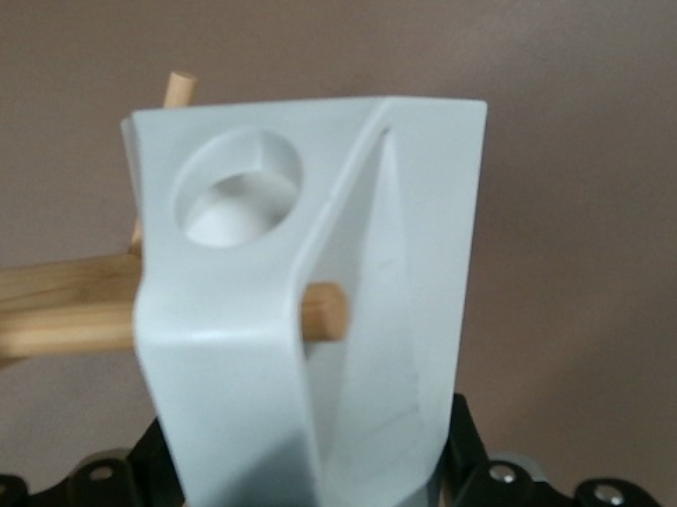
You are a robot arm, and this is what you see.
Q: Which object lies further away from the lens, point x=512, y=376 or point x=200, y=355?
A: point x=512, y=376
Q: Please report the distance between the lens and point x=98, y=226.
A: around 364 millimetres
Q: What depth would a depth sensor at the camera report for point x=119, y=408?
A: around 370 millimetres
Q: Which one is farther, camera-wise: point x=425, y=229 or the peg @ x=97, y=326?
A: point x=425, y=229
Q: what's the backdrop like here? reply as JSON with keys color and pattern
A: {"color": "brown", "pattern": "plain"}
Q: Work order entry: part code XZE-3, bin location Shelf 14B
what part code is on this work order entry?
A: The part code is XZE-3.
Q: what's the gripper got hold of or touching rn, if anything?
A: It looks like a smooth white molded piece with a round recess is between the black jaws.
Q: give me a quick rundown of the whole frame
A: A smooth white molded piece with a round recess and a tapered groove fills the middle, with the end of a round wooden rod showing in the groove. More light wooden rods are on the left, and black parts with screws are at the bottom on both sides. The background is plain brown and the image is a bit blurry.
